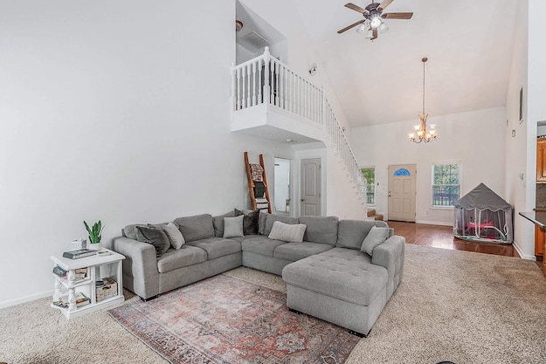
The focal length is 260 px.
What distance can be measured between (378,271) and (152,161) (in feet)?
11.5

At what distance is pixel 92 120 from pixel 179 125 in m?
1.28

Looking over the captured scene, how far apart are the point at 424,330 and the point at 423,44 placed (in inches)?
262

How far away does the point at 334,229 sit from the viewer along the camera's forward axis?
3871 mm

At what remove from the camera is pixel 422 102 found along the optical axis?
314 inches

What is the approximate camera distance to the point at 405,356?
202 cm

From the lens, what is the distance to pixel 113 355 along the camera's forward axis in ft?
6.74

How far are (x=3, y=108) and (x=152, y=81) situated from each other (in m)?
1.78

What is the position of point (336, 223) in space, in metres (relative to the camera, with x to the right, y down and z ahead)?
(0.96, 0.63, 3.90)

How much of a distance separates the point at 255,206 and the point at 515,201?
5.50 meters

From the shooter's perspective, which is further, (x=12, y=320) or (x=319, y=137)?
(x=319, y=137)

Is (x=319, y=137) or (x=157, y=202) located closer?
(x=157, y=202)

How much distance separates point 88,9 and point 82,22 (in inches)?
8.2

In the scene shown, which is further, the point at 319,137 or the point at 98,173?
the point at 319,137

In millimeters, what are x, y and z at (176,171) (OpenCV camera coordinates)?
(-1630, -176, 4359)

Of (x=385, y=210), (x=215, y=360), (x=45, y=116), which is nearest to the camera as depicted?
(x=215, y=360)

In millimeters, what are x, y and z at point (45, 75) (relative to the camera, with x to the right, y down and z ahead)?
(-2672, -1254, 3052)

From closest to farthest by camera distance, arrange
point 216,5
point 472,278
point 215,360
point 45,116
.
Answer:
point 215,360
point 45,116
point 472,278
point 216,5

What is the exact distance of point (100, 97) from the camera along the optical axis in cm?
346

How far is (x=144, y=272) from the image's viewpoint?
2995mm

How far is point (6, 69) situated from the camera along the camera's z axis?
9.25 feet

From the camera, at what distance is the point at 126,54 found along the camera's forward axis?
3.71 metres

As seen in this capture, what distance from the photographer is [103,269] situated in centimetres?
349
